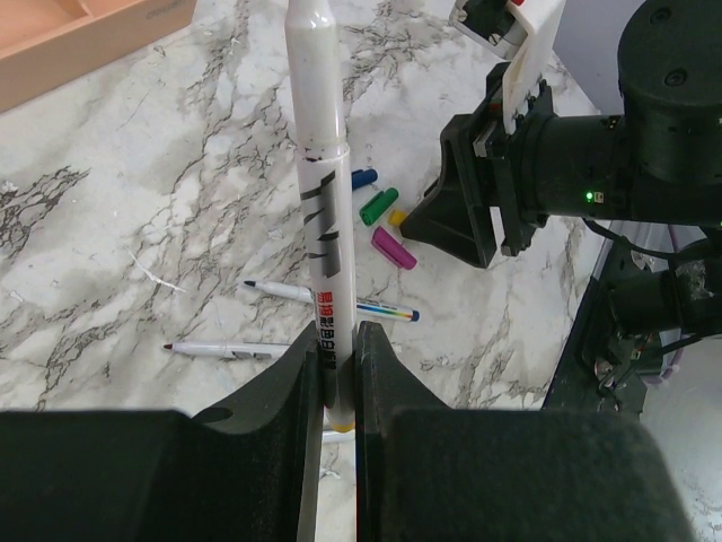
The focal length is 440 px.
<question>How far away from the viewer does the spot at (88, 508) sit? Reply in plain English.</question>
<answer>It's 3.0 cm away.</answer>
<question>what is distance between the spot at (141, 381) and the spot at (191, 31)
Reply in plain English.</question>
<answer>It's about 24.0 cm.</answer>
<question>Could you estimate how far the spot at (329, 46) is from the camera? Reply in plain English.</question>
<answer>Looks like 7.3 cm.</answer>
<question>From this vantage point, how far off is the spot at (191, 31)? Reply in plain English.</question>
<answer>30.9 cm.</answer>
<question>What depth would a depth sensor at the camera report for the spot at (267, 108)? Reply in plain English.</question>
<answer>Maybe 32.6 cm.</answer>
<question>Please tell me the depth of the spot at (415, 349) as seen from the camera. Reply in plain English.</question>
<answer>Close to 34.2 cm.</answer>
